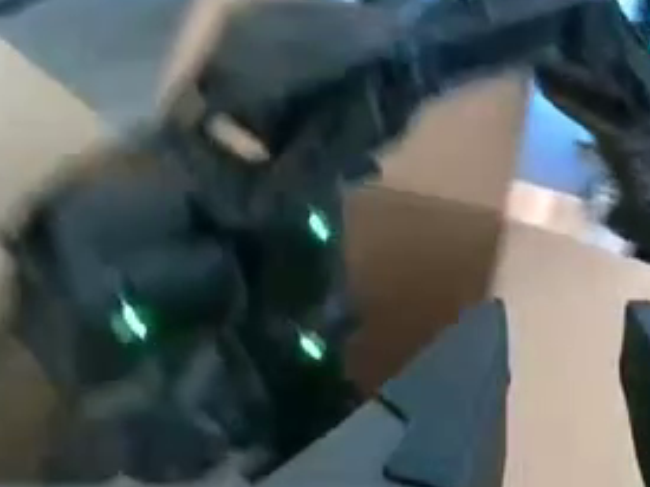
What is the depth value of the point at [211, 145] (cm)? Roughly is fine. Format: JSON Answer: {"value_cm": 31}
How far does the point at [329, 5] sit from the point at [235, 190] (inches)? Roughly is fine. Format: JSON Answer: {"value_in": 4}
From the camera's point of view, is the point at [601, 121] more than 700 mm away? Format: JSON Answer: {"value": false}
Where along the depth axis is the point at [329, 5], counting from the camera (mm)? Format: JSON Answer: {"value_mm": 330}
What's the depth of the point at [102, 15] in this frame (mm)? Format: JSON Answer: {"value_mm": 3264}
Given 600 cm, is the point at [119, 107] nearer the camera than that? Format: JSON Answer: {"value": true}
